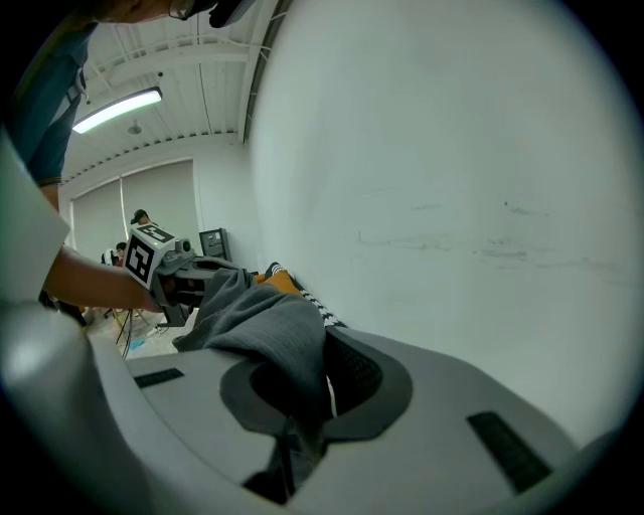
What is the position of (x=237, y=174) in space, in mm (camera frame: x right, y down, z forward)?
(-1636, -1455, 2458)

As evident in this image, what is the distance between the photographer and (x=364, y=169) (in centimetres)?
29.3

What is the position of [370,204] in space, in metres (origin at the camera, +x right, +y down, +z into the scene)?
(0.096, -0.097, 0.301)

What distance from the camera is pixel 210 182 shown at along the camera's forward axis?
2.28 meters

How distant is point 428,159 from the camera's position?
179mm

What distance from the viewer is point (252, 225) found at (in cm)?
272.3

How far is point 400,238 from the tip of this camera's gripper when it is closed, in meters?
0.22

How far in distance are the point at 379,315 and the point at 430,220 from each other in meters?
0.24

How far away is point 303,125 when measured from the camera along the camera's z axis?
484 mm

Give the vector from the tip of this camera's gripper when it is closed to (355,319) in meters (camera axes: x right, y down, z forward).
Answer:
(0.099, 0.147, 0.313)

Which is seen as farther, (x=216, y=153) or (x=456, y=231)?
(x=216, y=153)

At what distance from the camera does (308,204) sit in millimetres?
563

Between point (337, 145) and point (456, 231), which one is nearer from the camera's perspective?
point (456, 231)

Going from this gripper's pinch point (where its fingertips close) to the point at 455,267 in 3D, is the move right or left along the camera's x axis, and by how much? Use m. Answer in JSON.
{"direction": "right", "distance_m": 0.194}

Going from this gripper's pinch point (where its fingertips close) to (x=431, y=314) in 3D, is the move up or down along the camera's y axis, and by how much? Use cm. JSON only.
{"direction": "down", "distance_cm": 5.5}

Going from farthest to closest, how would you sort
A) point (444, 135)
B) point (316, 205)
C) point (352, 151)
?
point (316, 205)
point (352, 151)
point (444, 135)

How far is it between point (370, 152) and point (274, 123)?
95.3 cm

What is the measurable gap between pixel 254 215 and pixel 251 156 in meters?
1.07

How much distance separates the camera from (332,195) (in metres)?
0.42

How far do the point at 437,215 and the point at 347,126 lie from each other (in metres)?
0.29

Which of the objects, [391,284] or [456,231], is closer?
[456,231]

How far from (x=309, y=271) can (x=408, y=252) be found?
1.591 feet

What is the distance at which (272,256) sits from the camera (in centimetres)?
156.7

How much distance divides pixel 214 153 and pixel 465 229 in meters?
3.55

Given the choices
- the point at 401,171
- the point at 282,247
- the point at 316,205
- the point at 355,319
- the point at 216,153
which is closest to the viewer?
the point at 401,171

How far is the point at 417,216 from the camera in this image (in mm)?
219

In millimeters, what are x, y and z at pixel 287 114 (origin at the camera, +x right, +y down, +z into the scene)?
(-191, -702, 604)
